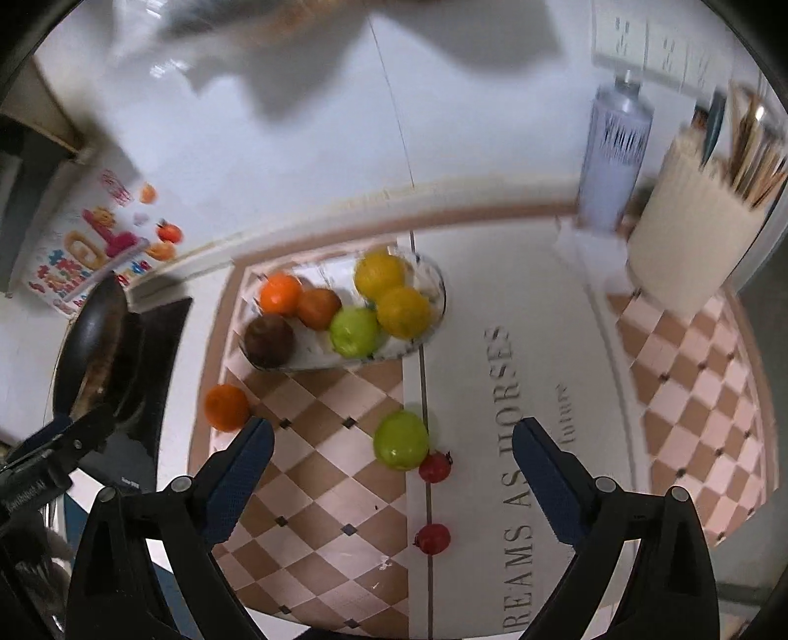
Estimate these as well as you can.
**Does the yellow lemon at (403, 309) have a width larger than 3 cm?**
Yes

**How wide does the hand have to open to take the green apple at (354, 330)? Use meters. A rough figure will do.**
0.05 m

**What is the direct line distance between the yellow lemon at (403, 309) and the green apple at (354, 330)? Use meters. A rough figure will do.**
0.05 m

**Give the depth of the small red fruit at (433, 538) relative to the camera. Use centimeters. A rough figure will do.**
23 cm

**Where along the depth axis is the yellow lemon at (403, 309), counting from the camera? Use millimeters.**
305 mm

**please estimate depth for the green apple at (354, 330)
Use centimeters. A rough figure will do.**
31 cm

